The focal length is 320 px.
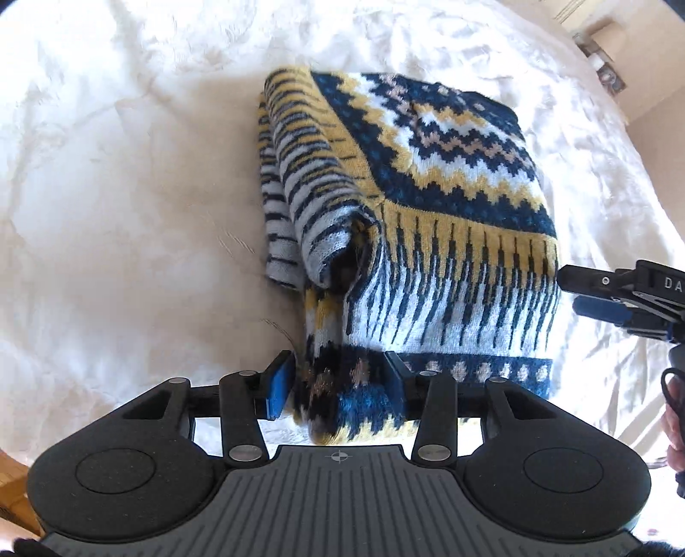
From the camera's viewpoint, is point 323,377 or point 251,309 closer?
point 323,377

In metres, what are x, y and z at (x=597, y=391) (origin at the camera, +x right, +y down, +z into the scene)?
(0.270, 0.111, 0.237)

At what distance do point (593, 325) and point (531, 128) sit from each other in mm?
262

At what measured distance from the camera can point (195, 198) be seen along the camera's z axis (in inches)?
6.64

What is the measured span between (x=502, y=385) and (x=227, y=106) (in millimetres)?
233

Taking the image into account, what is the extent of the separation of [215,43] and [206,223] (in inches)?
7.55

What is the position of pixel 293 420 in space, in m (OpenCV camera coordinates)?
(-0.023, 0.067, 0.148)

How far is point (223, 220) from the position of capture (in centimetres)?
17.1

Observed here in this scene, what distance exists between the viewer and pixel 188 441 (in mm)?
60

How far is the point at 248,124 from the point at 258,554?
0.741ft

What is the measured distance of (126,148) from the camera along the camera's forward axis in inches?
6.44

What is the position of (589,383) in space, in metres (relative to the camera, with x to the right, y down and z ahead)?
(0.255, 0.099, 0.237)

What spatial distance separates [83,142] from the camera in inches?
6.06

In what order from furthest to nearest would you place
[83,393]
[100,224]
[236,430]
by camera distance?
[100,224], [83,393], [236,430]

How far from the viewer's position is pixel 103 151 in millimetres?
158

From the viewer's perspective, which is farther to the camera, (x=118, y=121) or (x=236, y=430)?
(x=118, y=121)

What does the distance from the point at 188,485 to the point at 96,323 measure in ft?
0.425

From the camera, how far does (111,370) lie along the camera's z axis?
4.99 inches

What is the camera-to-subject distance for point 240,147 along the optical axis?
0.612 feet

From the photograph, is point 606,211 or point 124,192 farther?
point 606,211

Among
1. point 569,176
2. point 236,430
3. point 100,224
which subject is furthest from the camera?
point 569,176

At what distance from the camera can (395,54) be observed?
28.7 centimetres

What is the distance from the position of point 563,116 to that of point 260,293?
0.571 metres
